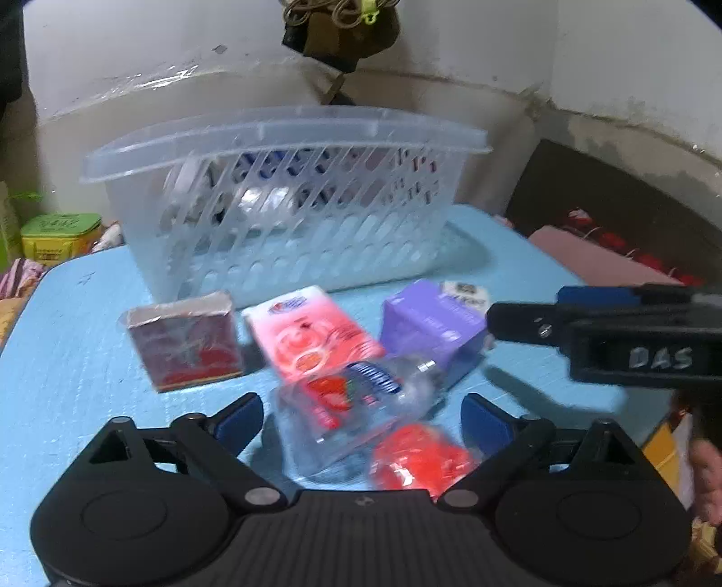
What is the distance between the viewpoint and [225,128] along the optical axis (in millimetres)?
137

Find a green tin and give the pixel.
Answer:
[59,235]

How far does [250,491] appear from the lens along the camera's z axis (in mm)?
62

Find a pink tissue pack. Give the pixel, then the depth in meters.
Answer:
[312,339], 0.170 meters

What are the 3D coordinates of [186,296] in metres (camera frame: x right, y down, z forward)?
(-0.116, -0.016, 0.203)

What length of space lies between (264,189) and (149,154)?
0.227 feet

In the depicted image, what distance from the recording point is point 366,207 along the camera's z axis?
212mm

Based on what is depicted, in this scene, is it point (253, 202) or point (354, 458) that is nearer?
point (354, 458)

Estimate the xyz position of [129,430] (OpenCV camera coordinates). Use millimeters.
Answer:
(-69, 33, 79)

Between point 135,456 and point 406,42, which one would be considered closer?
point 135,456

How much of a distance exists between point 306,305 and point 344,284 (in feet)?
0.214

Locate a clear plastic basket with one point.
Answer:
(289, 211)

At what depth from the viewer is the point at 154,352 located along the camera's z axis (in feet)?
0.485

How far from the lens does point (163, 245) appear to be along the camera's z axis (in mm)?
172

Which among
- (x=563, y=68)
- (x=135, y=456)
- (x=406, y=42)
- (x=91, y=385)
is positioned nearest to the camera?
(x=135, y=456)

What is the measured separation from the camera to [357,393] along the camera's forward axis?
127 mm

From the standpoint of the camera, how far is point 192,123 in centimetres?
25.3

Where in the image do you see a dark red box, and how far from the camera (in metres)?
(185, 342), 0.153 metres

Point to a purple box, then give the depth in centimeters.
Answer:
(432, 325), 16.8 centimeters

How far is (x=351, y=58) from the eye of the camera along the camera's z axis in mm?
614

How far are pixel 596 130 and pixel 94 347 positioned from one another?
1.381m

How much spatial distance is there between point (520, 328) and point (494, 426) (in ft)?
0.133

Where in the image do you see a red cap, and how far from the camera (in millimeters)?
[423, 460], 116 millimeters
